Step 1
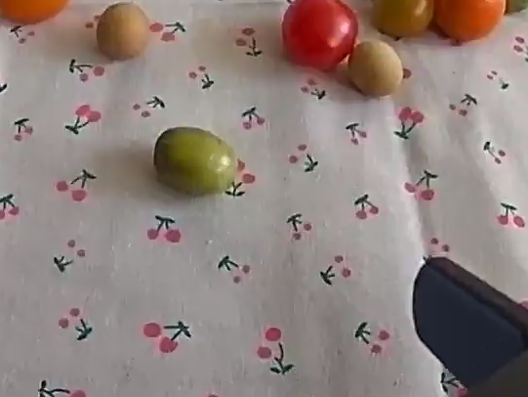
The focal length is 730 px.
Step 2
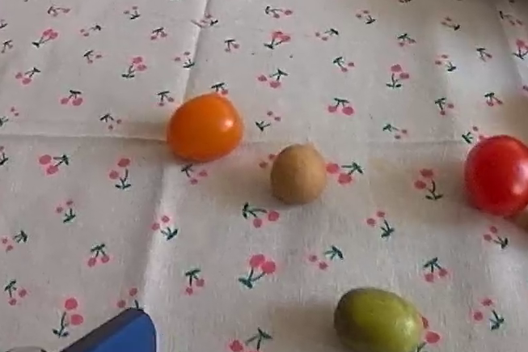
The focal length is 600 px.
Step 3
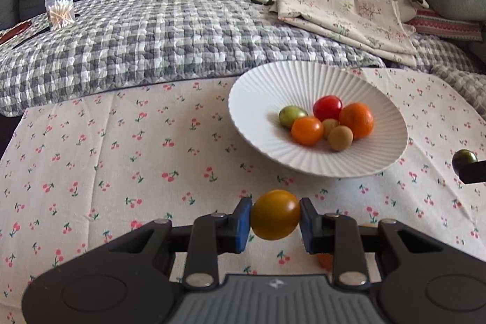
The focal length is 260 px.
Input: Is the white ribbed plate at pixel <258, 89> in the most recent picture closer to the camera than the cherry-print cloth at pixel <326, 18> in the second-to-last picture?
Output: yep
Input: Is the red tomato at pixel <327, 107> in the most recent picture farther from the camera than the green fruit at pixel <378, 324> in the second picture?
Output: yep
